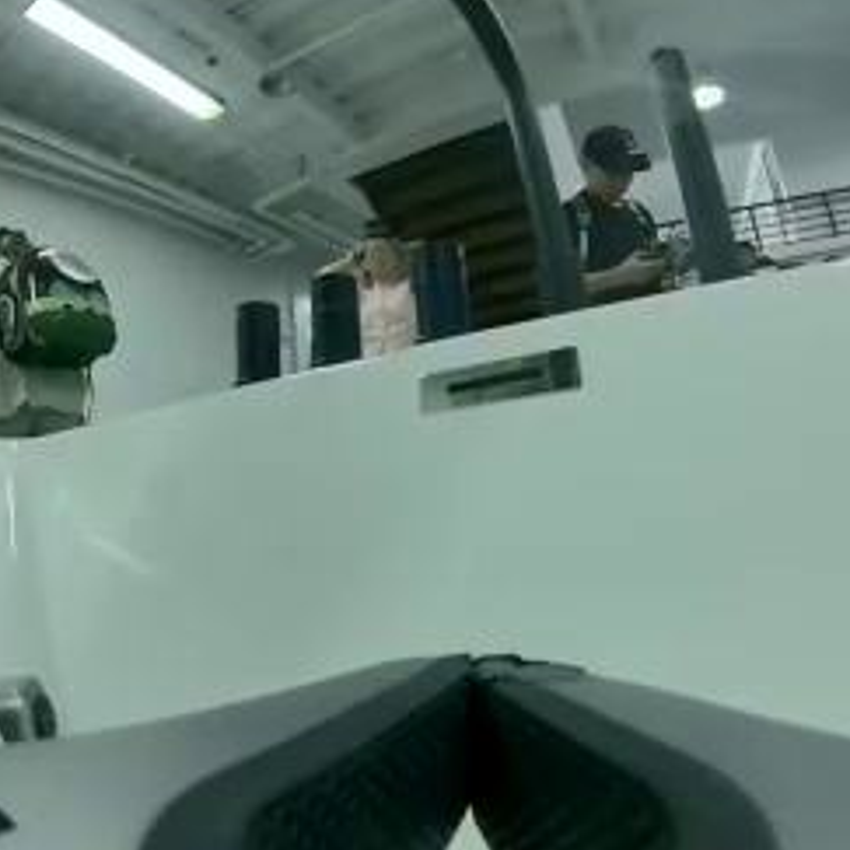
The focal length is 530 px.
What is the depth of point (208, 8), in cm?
214.5
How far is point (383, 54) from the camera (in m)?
2.782
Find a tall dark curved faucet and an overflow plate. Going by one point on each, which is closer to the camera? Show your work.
Tall dark curved faucet: at (484, 40), depth ≈ 37.7 cm
Overflow plate: at (501, 376), depth ≈ 33.5 cm
Compare the depths: 33.5 < 37.7
Answer: overflow plate
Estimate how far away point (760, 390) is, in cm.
26.8
